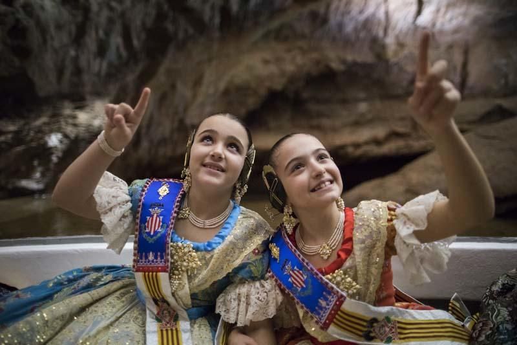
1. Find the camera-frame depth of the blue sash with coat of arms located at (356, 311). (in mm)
Somewhere near 937 mm.
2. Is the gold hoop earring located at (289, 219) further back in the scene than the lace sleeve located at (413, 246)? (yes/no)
Yes.
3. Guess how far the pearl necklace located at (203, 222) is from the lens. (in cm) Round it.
The camera is 107 cm from the pearl necklace located at (203, 222).
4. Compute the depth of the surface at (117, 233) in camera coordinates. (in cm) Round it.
The camera is 102 cm from the surface at (117, 233).
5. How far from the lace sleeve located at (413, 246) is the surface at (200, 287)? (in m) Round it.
That's roughly 0.46 m.
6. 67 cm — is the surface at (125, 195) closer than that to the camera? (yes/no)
No.
